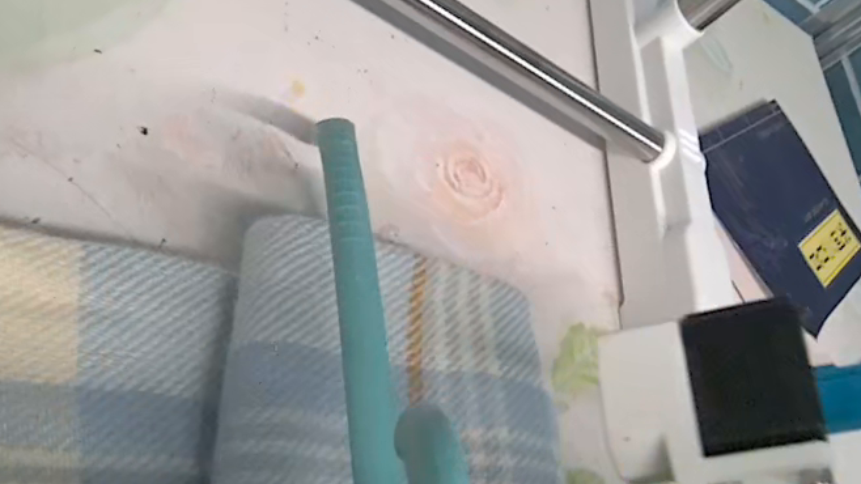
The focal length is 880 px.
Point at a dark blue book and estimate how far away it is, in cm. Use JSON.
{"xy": [776, 203], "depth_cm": 57.0}
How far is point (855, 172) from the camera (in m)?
0.719
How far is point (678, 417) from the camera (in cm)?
16.9
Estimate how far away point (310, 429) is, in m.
0.252
